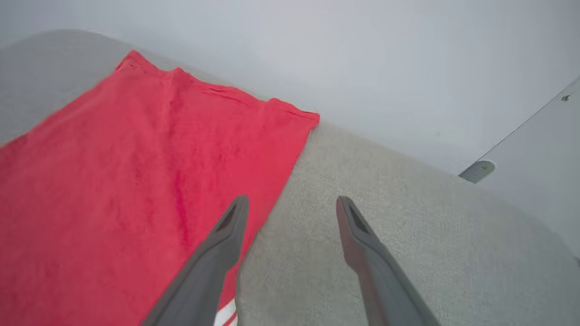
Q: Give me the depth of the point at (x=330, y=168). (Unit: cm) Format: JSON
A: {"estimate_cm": 29.8}
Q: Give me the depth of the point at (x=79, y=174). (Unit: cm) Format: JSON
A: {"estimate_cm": 24.4}
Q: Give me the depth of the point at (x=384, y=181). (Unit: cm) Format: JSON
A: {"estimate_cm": 30.1}
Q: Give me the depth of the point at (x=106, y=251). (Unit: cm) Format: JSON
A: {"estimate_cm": 20.8}
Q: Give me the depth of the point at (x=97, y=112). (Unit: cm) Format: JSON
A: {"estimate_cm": 29.9}
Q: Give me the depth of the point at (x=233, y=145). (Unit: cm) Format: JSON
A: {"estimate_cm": 29.3}
